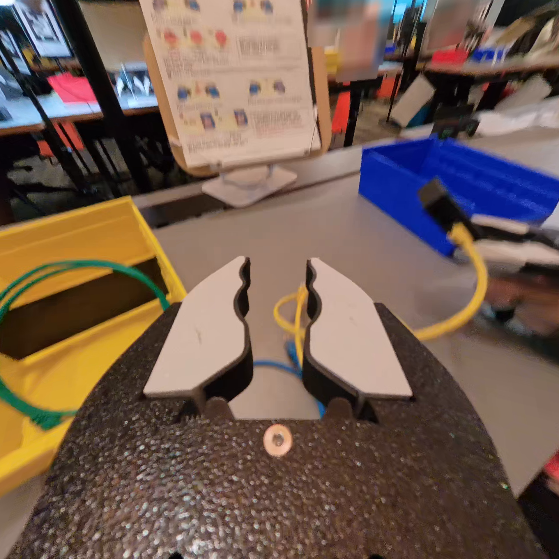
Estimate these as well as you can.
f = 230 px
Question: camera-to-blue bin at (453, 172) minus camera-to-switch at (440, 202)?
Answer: 12.1 inches

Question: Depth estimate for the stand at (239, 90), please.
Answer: 17.5 inches

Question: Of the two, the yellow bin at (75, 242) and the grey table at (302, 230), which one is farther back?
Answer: the grey table

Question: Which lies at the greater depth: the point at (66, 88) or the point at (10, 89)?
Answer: the point at (10, 89)

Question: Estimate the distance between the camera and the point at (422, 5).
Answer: 122.5 inches

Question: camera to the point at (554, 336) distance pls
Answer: 10.7 inches

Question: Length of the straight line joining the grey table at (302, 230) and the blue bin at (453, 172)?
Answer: 15.2 inches

